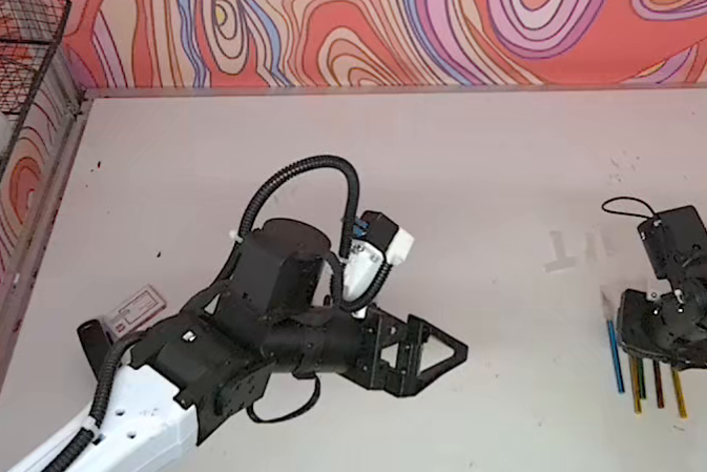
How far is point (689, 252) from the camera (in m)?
0.763
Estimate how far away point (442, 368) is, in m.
0.670
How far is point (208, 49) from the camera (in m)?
1.208
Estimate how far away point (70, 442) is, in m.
0.474
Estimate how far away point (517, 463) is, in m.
0.868
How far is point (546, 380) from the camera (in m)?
0.920
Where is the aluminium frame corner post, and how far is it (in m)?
(69, 84), 1.223 m
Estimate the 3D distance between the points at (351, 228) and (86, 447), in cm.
26.5
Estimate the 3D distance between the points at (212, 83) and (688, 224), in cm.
79.2
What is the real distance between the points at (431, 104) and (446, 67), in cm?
6.5
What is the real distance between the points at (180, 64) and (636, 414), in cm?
84.2
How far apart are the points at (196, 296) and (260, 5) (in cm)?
64.6
